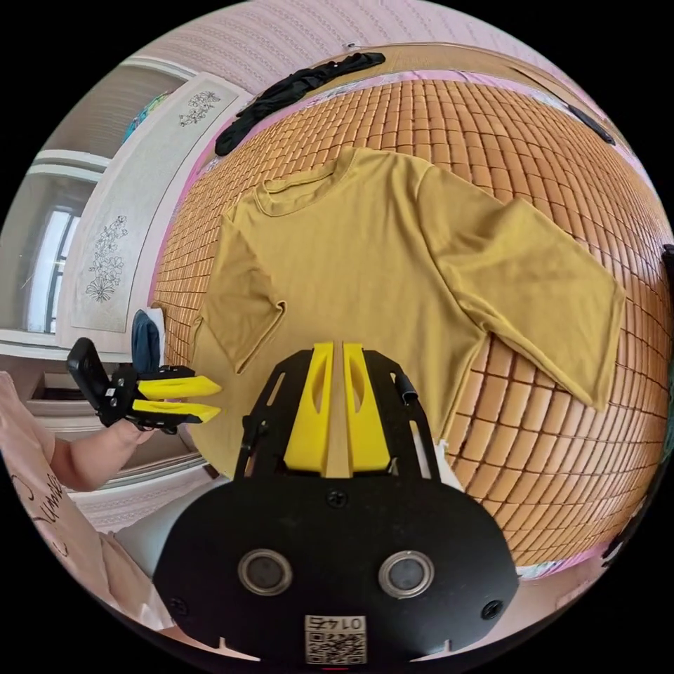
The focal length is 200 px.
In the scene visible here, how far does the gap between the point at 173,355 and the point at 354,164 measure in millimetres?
609

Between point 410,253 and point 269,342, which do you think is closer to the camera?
point 410,253

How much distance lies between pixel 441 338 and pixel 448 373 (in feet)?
0.109

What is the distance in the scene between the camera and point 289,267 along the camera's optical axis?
25.3 centimetres

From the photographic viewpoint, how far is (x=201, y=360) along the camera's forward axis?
350mm

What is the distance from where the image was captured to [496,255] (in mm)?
143

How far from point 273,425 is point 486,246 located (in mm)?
226

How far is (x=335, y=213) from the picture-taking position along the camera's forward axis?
0.225m

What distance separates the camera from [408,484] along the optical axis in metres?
0.046

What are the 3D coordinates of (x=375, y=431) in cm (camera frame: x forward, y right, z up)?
(6.8, 1.5, -3.2)

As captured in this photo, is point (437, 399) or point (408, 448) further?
point (437, 399)

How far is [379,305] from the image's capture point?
0.196 m

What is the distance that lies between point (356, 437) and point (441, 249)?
0.191 metres

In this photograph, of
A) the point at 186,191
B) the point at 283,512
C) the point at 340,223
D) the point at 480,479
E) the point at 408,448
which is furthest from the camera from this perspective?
the point at 186,191

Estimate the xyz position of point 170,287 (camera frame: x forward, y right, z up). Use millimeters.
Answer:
(518, -561, 187)

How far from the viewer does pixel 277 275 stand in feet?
0.860

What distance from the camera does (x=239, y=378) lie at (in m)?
0.287

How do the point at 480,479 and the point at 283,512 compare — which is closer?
the point at 283,512

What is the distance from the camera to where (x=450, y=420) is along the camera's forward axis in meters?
0.156

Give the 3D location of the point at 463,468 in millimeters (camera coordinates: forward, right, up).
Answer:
(142, 121, -118)

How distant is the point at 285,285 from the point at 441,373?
21.4 centimetres

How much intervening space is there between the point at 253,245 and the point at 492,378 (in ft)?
1.218

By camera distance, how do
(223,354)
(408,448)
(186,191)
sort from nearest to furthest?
(408,448) < (223,354) < (186,191)
